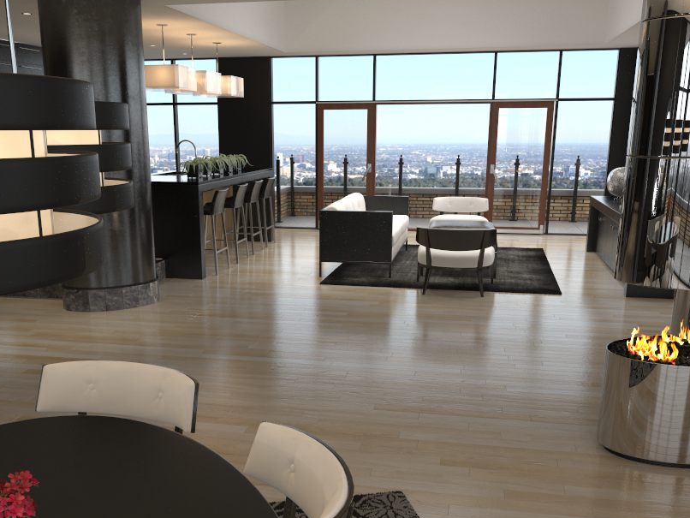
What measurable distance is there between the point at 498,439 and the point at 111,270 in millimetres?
4173

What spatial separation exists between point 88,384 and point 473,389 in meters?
2.83

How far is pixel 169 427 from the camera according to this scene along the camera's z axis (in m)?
4.13

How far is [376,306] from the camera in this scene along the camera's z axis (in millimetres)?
7125

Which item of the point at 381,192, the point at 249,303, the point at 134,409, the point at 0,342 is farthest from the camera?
the point at 381,192

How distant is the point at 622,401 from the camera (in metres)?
3.77

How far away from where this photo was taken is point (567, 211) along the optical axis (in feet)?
39.7

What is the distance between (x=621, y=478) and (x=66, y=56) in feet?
17.8

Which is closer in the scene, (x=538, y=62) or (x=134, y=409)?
(x=134, y=409)

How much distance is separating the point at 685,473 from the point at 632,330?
28.8 inches

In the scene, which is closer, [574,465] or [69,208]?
[69,208]

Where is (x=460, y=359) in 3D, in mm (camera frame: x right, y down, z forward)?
(836, 729, 5491)

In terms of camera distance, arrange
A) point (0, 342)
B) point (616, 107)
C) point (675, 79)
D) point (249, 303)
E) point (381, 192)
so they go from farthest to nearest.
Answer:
point (381, 192) > point (616, 107) > point (249, 303) > point (0, 342) > point (675, 79)

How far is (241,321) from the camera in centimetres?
653

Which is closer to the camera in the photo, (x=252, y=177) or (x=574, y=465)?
(x=574, y=465)

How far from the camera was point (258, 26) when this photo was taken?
10.4m

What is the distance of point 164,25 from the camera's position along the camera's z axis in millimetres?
8606

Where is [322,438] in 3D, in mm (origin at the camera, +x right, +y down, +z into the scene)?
(-121, 968, 4004)

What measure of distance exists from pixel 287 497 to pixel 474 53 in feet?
35.4

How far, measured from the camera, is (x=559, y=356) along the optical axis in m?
5.58

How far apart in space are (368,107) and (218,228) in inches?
130

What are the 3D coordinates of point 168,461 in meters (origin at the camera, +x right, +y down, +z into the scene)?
(-0.47, 0.53, 1.93)

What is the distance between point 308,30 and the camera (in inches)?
462
